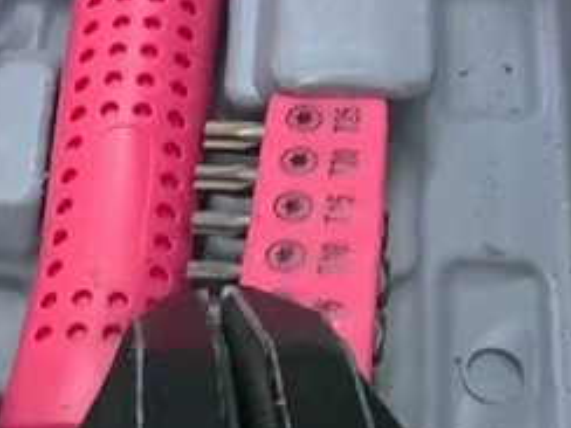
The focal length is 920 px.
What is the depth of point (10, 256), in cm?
12.7
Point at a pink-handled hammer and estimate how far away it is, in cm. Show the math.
Location: (120, 139)
Endpoints: (55, 130), (200, 156)
Apparent size = √((200 − 55)² + (156 − 130)²) = 147 px
True size ≈ 2.0 cm
Depth = focal length × true size ÷ apparent size = 920 × 2.0 ÷ 147 = 12.5 cm
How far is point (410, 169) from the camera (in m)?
0.133
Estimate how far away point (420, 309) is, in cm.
12.7
